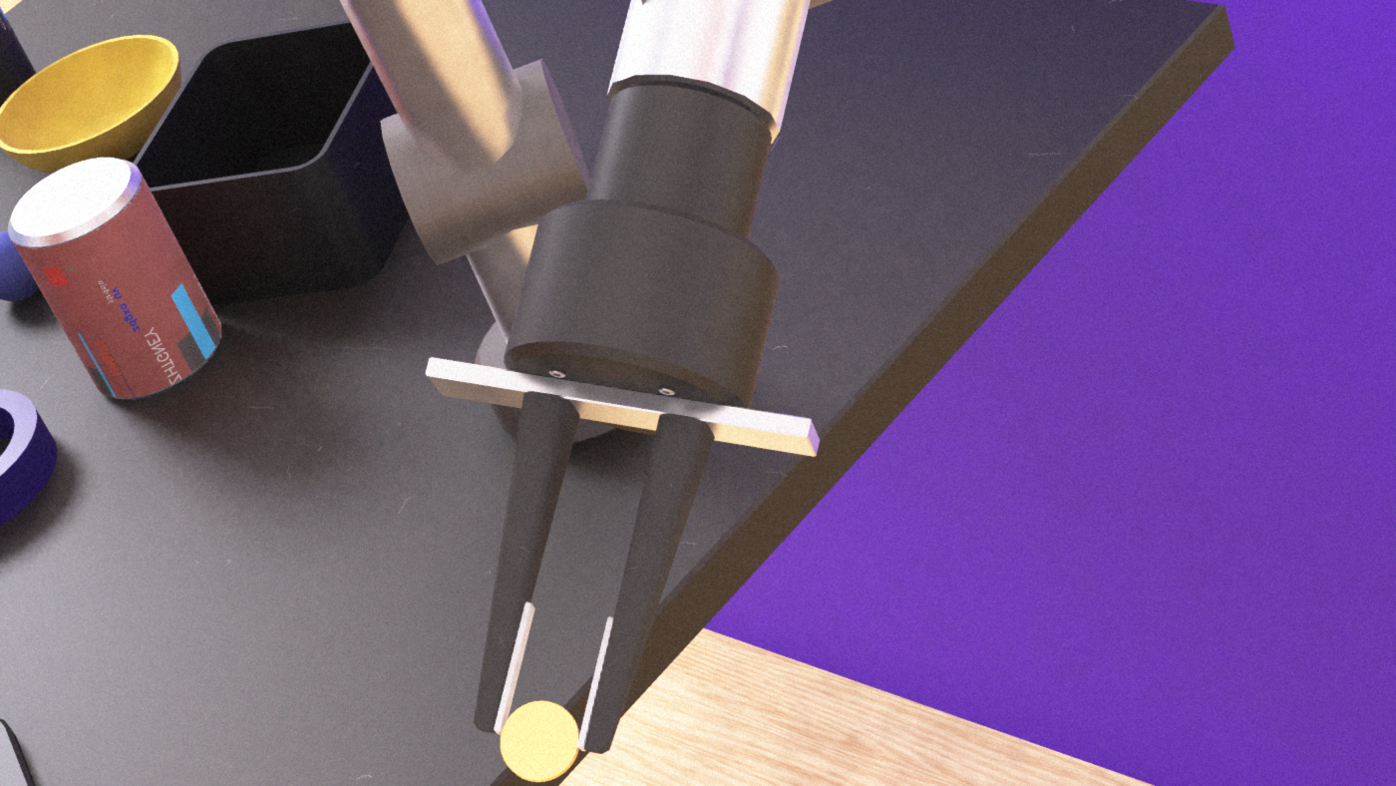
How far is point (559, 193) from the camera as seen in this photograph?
1.264 m

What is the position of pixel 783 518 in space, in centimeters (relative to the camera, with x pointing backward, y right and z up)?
(-127.0, 3.8, -5.6)

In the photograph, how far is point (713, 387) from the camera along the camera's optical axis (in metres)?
0.827

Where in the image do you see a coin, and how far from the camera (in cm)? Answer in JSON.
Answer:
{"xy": [539, 741], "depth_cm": 81.9}

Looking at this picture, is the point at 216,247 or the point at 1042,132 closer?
the point at 1042,132

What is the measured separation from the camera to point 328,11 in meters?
1.773

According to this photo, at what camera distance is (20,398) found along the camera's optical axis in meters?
1.480

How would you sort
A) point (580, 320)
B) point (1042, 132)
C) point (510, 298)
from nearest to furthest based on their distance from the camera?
point (580, 320), point (510, 298), point (1042, 132)

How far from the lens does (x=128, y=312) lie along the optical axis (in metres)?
1.451

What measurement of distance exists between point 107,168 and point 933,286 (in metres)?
0.440

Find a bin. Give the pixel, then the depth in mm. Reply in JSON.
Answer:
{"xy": [269, 128], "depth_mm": 1637}

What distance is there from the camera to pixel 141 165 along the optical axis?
1.527 m

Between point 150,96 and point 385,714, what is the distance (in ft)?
2.111

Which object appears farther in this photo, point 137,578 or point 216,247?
point 216,247

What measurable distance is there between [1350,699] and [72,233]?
40.73 inches

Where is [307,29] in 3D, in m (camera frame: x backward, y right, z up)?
(-1.583, -0.219, 0.204)

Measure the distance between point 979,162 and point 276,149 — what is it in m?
0.454

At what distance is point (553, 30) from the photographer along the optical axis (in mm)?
1658

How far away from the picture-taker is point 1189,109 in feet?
5.678
